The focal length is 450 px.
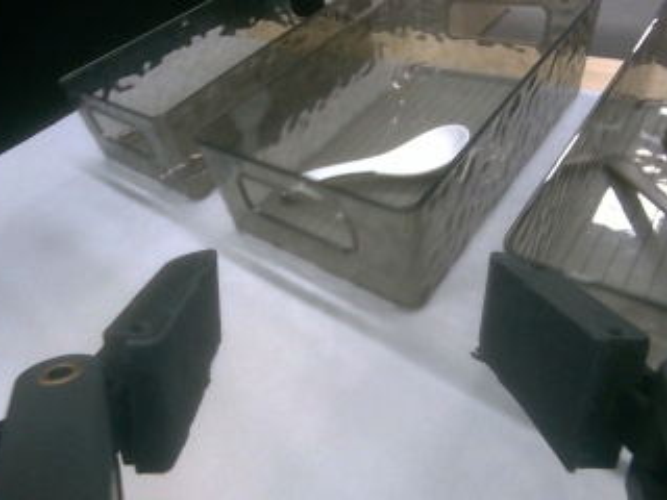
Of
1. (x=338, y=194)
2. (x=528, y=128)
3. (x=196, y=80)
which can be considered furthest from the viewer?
(x=196, y=80)

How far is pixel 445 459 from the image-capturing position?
0.197 meters

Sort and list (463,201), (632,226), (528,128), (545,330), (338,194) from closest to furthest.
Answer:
(545,330)
(338,194)
(463,201)
(632,226)
(528,128)

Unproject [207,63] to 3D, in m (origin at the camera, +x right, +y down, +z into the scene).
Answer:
(-0.137, -0.201, 0.481)

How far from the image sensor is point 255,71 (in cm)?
34.7

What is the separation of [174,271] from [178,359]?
0.021 meters

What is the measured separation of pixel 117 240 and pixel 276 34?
0.338 metres

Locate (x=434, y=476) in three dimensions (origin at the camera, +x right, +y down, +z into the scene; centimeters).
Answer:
(4.2, 9.6, 19.3)

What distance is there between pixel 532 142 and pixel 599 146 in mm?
48

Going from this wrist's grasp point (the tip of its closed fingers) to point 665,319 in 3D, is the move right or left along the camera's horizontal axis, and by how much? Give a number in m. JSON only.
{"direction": "right", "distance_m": 0.101}

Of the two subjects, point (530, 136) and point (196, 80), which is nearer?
point (530, 136)

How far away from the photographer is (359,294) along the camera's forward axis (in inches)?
10.42

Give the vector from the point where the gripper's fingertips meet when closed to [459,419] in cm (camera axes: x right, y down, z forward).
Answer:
(5.4, 7.0, 9.5)

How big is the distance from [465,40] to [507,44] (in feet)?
0.121

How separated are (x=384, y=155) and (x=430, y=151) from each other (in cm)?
3.2

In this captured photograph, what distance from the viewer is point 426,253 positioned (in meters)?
0.224

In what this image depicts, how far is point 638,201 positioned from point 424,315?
0.152 meters

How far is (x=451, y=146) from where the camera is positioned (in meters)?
0.307

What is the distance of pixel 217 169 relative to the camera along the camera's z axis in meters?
0.276

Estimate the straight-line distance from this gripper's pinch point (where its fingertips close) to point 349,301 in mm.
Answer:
152

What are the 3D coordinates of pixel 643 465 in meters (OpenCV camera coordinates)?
(0.044, 0.031, 0.066)

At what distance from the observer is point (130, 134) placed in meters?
0.349

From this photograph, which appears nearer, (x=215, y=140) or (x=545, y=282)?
(x=545, y=282)

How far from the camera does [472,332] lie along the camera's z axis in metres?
0.237

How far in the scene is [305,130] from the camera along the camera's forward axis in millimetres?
349

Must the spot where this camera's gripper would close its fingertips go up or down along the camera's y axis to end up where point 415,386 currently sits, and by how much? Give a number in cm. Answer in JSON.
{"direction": "down", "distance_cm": 6.0}

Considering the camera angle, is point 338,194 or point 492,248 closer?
point 338,194
